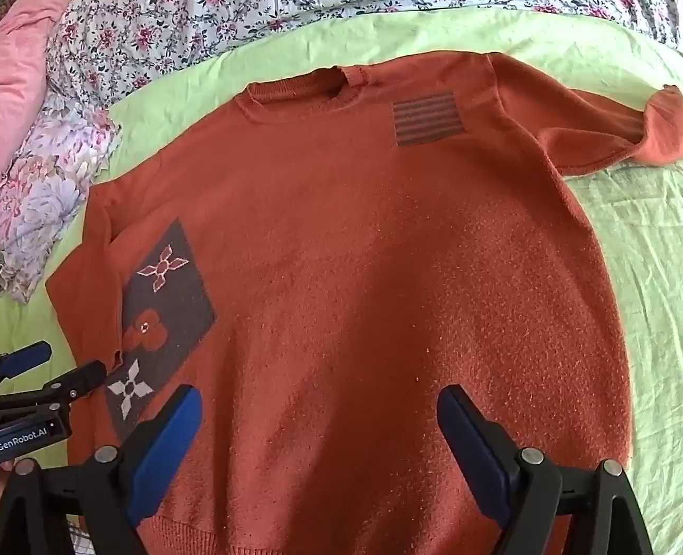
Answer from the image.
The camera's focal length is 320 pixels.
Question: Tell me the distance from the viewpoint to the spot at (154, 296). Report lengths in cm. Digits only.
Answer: 27

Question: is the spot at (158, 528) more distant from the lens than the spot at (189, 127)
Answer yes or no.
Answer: No.

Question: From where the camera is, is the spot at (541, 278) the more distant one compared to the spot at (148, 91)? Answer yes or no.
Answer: No.

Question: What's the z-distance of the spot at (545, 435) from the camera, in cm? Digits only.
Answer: 12

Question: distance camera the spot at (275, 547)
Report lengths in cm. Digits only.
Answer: 13

